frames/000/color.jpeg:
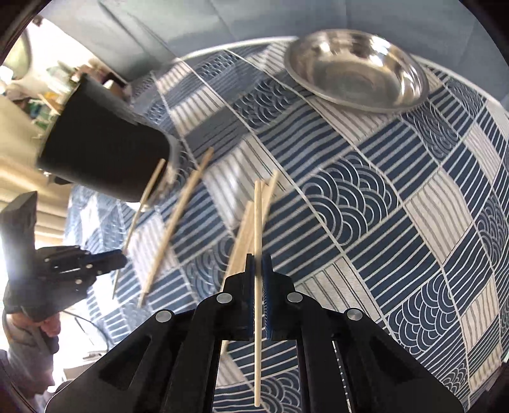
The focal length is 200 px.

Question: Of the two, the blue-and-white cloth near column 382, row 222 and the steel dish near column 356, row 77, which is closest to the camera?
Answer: The blue-and-white cloth

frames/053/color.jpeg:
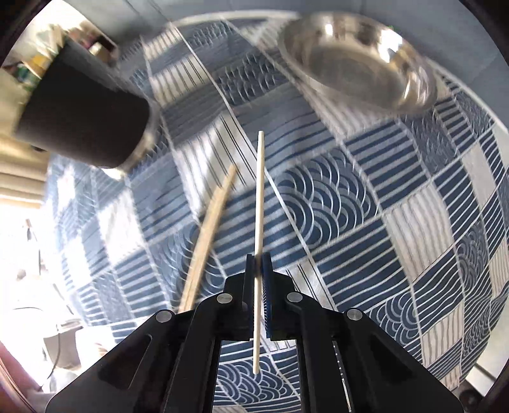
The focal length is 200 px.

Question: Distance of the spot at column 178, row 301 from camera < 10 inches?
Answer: Yes

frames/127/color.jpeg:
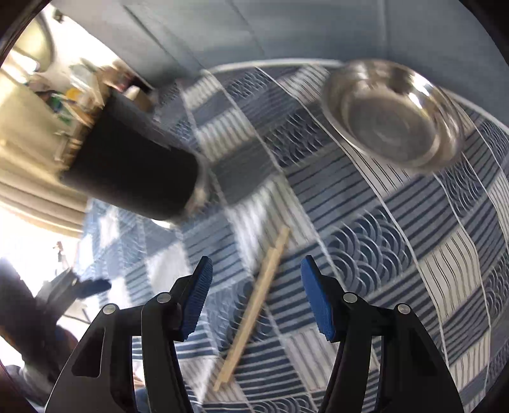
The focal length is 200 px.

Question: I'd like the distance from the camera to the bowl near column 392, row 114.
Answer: Approximately 6.8 inches

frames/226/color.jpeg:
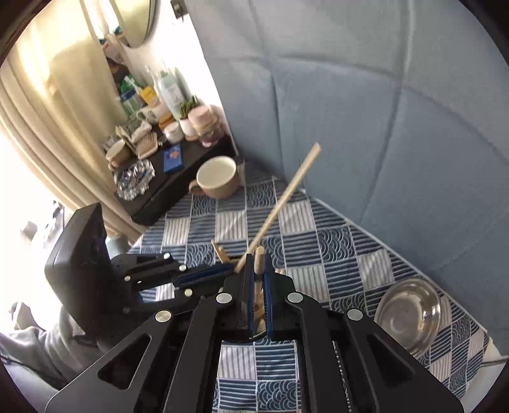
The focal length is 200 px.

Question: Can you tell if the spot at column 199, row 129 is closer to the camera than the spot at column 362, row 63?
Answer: No

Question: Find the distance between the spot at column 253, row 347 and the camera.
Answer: Approximately 11.8 inches

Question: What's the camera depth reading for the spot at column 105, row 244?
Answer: Approximately 5.8 inches

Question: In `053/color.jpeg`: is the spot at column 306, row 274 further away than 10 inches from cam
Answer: No

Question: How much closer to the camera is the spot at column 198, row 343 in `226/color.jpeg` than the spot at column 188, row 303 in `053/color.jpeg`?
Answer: 4.4 inches

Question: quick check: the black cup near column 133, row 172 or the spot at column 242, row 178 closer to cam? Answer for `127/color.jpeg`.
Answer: The black cup near column 133, row 172

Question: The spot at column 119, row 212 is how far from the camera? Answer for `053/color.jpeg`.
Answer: Approximately 7.8 inches

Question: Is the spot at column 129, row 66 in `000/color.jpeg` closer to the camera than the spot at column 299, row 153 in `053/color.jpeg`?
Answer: No

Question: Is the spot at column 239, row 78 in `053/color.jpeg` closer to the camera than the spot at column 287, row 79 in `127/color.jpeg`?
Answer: Yes

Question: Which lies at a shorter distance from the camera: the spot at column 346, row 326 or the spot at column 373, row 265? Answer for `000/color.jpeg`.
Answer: The spot at column 346, row 326

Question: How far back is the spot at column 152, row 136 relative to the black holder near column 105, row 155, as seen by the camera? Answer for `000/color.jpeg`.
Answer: Approximately 1.8 inches

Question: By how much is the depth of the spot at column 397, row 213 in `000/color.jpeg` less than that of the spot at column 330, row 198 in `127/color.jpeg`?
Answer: 1.6 inches

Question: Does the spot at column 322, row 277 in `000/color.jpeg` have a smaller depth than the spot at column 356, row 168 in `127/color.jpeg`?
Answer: Yes

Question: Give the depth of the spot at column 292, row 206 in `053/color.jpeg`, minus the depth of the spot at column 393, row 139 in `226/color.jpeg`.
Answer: -1.1 inches

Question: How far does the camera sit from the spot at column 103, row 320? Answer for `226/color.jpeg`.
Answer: Approximately 3.9 inches

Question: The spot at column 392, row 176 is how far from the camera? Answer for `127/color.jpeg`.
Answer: Approximately 6.3 inches

